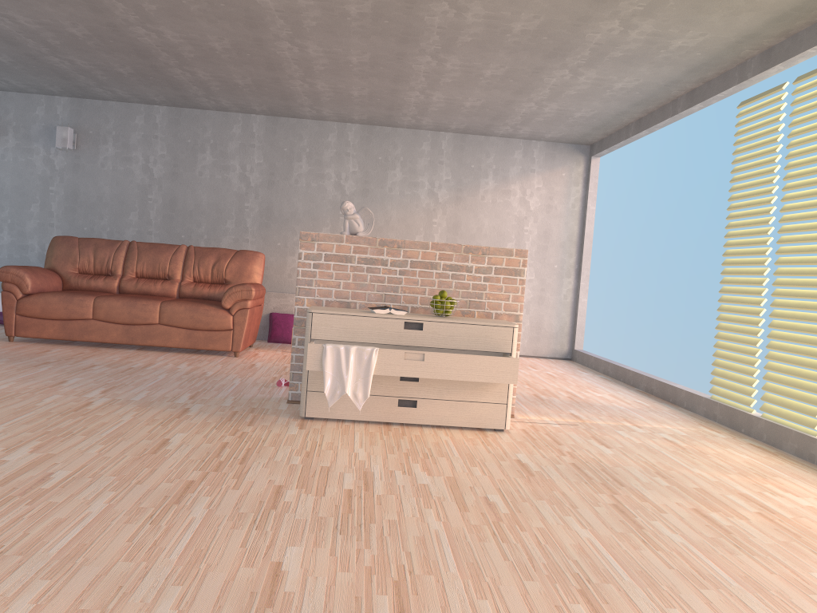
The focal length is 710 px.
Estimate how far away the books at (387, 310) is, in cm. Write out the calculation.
Opposite edges: (371, 309), (407, 312)
Physical size ≈ 21.1 cm
Size in the image = √((407 - 371)² + (312 - 309)²) = 36 px
Distance from the camera = focal length × physical size / size in the image = 710 × 21.1 / 36 = 416.1 cm
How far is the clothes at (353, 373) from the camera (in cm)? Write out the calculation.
Opposite edges: (358, 345), (358, 410)
Physical size ≈ 34.3 cm
Size in the image = 410 - 345 = 65 px
Distance from the camera = focal length × physical size / size in the image = 710 × 34.3 / 65 = 374.7 cm
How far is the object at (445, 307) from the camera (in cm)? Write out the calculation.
Opposite edges: (429, 302), (458, 302)
Physical size ≈ 16.7 cm
Size in the image = 458 - 429 = 29 px
Distance from the camera = focal length × physical size / size in the image = 710 × 16.7 / 29 = 408.9 cm
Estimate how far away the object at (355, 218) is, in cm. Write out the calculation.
Opposite edges: (349, 201), (349, 234)
Physical size ≈ 21.1 cm
Size in the image = 234 - 201 = 33 px
Distance from the camera = focal length × physical size / size in the image = 710 × 21.1 / 33 = 454.0 cm
